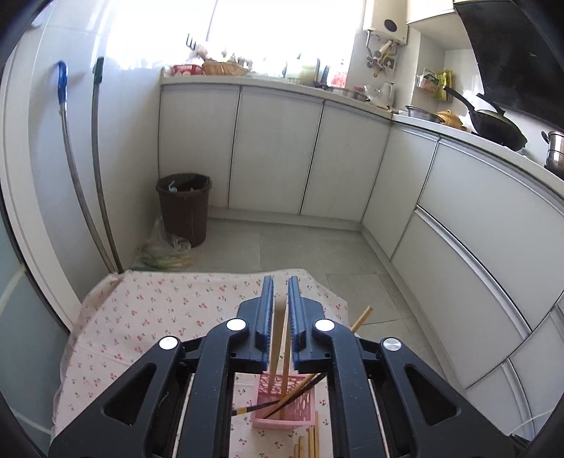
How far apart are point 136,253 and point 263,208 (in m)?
0.711

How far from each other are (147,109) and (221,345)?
3.416 ft

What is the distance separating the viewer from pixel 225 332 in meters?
0.073

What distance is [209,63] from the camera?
835 millimetres

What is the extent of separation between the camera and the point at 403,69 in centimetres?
111.0

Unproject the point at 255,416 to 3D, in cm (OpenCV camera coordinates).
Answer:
(-3.1, 21.8, 18.4)

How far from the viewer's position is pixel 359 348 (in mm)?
66

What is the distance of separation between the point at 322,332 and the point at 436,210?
882 millimetres

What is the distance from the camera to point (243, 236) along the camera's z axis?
3.742 ft

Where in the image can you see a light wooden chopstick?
(277, 338)

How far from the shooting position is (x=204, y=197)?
0.893 meters

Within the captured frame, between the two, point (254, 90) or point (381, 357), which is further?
point (254, 90)

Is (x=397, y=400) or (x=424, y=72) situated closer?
(x=397, y=400)

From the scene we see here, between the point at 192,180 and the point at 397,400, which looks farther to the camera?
the point at 192,180

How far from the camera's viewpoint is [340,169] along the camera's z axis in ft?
3.671

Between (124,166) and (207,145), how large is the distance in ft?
1.432

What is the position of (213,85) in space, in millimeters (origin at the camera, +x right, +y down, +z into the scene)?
(-319, -674, 815)

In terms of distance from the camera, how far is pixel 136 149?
0.723 meters
